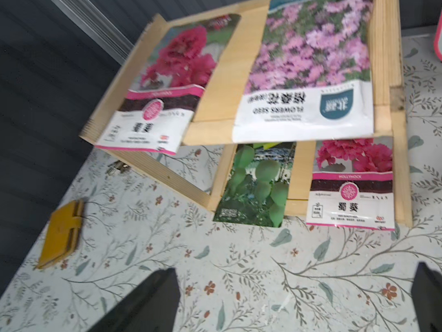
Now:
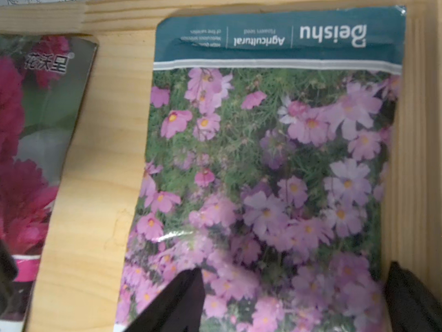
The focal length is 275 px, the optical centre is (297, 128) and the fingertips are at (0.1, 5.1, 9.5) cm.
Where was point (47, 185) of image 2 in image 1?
[213, 60]
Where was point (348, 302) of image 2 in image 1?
[352, 53]
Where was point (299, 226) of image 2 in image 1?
[331, 38]
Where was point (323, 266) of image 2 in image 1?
[341, 48]
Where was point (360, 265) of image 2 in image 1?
[357, 40]
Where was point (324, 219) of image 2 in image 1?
[341, 32]
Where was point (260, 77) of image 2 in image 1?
[315, 1]
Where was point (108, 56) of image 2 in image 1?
[245, 18]
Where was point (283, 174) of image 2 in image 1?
[324, 23]
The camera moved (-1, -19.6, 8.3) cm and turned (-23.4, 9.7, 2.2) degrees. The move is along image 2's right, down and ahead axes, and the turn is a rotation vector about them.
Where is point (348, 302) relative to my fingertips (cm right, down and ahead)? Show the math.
Same point in image 1: (352, 53)
Lens distortion: small
Without the rotation = (352, 53) rotated by (23.4, -9.7, -2.2) degrees = (305, -90)
Parallax in y = -90 − 302 = -392 px
Pixels from centre = -90 − 128 = -218 px
Depth = (focal length × move down − pixels from centre × move ahead) ÷ parallax = (275 × (-19.6) − (-218) × 8.3) ÷ (-392) = (-5390 − (-1809.4)) ÷ (-392) = -3580.6 ÷ (-392) = 9.1 cm
Right of the camera ≈ 1.7 cm
Down from the camera ≈ 5.4 cm
Offset = (right, down, depth) − fingertips = (1.7, 5.4, 9.1) − (0.1, 5.1, 9.5) = (1.6, 0.3, -0.4) cm
Would closing now pinch that exact spot? yes
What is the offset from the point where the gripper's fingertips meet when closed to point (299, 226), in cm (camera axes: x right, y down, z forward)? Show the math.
Same point in image 1: (331, 38)
Lens distortion: small
Without the rotation = (331, 38) rotated by (23.4, -9.7, -2.2) degrees = (279, -115)
Parallax in y = -115 − 226 = -341 px
Pixels from centre = -115 − 128 = -243 px
Depth = (focal length × move down − pixels from centre × move ahead) ÷ parallax = (275 × (-19.6) − (-243) × 8.3) ÷ (-341) = (-5390 − (-2016.9)) ÷ (-341) = -3373.1 ÷ (-341) = 9.9 cm
Right of the camera ≈ 0.1 cm
Down from the camera ≈ 3.3 cm
Offset = (right, down, depth) − fingertips = (0.1, 3.3, 9.9) − (0.1, 5.1, 9.5) = (0.0, -1.8, 0.4) cm
Would closing now pinch that exact spot? maybe
